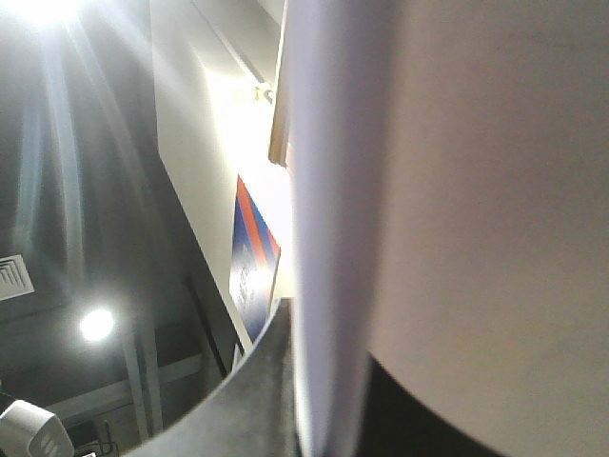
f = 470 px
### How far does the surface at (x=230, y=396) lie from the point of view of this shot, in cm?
Around 7.4 cm.

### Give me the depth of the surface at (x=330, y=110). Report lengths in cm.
It's roughly 6.9 cm from the lens.

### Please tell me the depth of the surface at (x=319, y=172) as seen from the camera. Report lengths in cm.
About 6.9 cm.

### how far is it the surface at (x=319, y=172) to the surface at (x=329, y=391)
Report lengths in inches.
Around 1.4 in.

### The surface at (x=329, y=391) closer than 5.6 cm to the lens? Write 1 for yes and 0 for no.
0

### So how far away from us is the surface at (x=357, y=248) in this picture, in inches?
I'd estimate 5.0 in.

